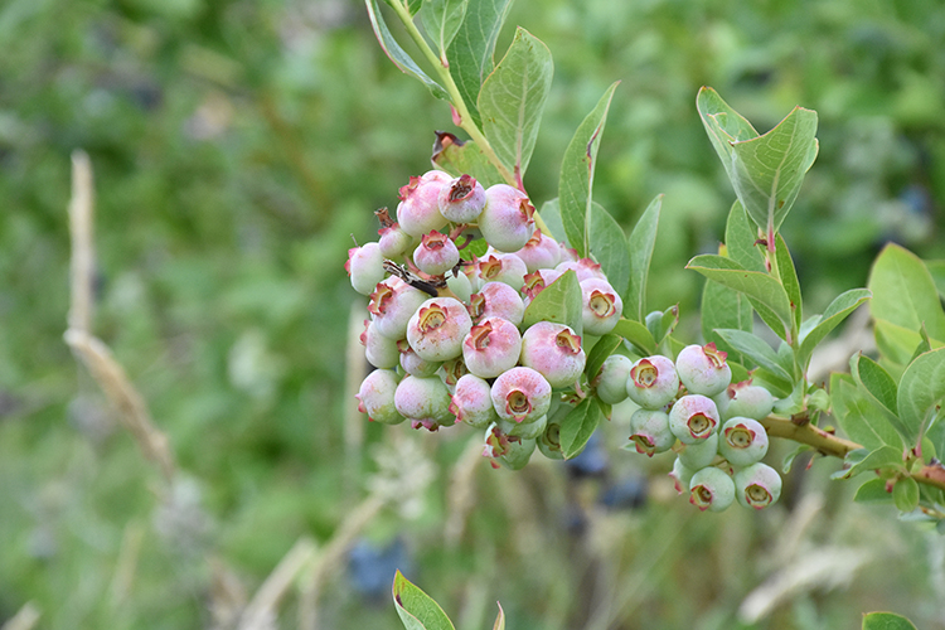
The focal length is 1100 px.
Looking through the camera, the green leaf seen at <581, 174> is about 22.2 cm away.
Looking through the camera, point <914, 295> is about 26.4 cm away.
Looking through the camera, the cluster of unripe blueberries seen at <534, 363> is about 19.5 cm away.
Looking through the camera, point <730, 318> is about 24.5 cm away.
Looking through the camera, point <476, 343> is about 19.2 cm away.
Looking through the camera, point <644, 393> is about 20.3 cm away.
